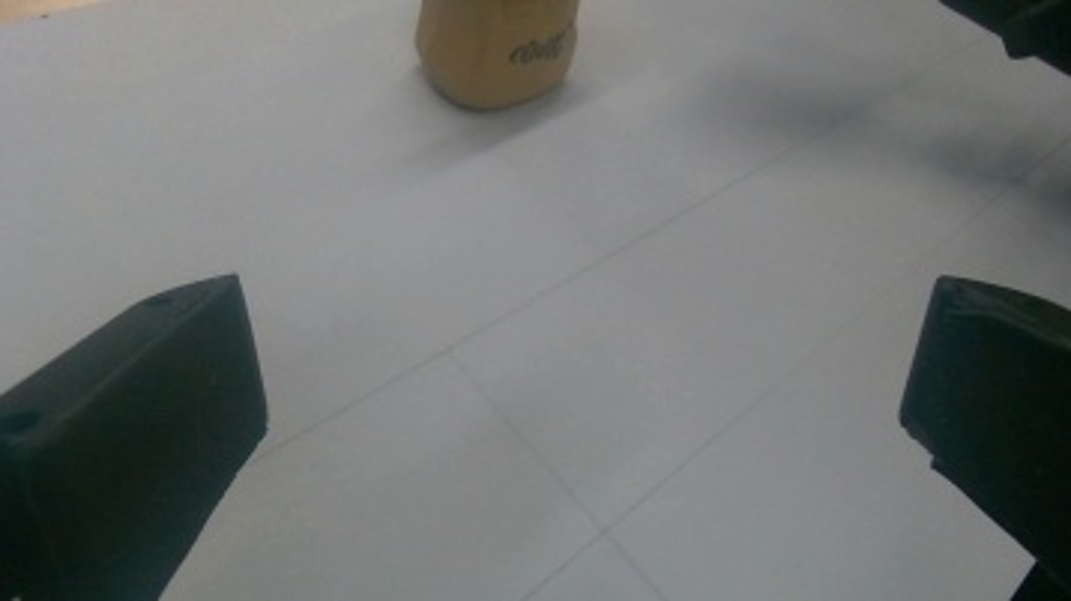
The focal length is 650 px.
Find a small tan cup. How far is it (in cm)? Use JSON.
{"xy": [495, 49], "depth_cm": 31.2}
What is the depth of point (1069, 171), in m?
0.385
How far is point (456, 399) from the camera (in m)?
0.246
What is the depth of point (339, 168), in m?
0.306
